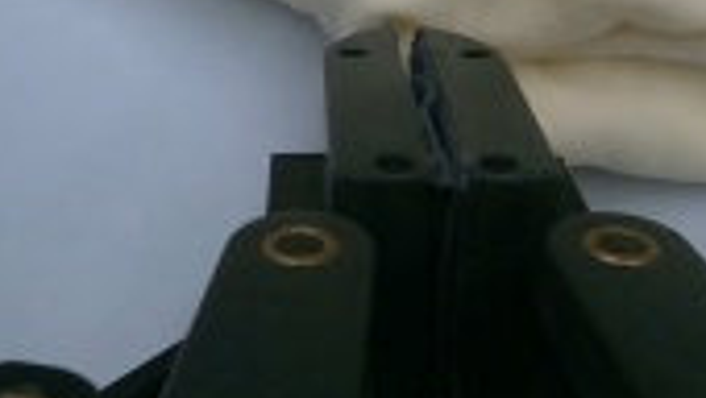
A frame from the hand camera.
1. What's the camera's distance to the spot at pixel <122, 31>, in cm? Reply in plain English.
The spot at pixel <122, 31> has a depth from the camera of 14.8 cm.
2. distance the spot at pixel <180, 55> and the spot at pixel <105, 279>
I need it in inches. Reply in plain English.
The 3D distance between the spot at pixel <180, 55> and the spot at pixel <105, 279> comes to 1.5 in.
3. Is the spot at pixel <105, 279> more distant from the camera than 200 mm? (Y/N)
N.
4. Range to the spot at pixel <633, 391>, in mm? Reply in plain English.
Relative to the camera, the spot at pixel <633, 391> sits at a depth of 62 mm.
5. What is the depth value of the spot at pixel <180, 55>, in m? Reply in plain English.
The range from the camera to the spot at pixel <180, 55> is 0.144 m.
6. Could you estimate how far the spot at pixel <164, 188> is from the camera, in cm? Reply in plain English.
The spot at pixel <164, 188> has a depth from the camera of 13.5 cm.
